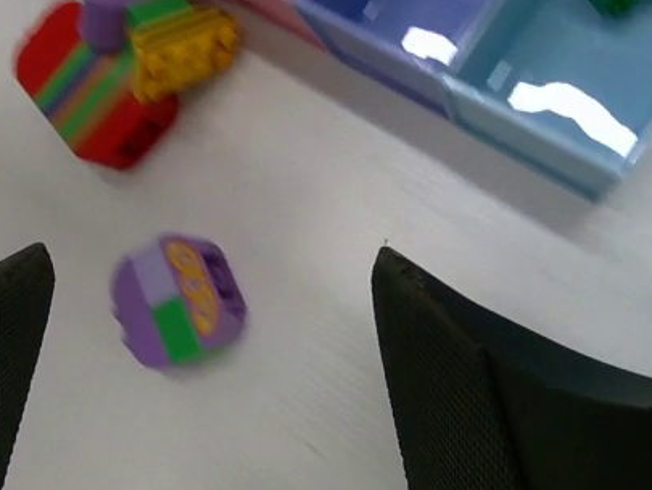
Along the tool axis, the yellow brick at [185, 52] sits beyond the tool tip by 0.183 m.
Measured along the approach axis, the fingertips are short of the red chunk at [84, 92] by 0.196 m.
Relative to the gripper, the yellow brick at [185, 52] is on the left.
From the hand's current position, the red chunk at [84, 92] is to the left.
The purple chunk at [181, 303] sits 0.323 m from the camera.
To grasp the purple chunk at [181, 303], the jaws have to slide left.
